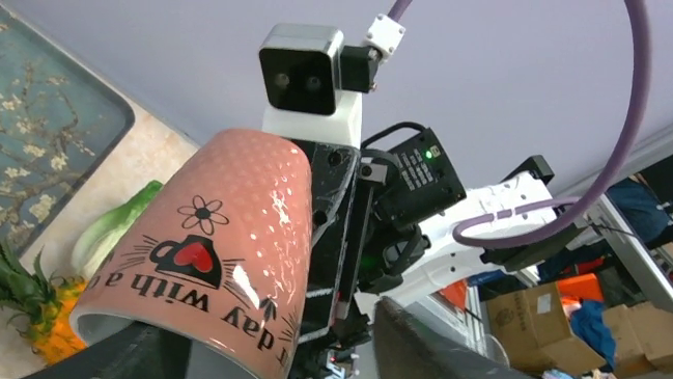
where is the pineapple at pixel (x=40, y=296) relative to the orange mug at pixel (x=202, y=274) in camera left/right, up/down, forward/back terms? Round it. Left by 23 cm; down by 4 cm; forward by 34 cm.
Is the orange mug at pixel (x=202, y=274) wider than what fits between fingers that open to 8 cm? No.
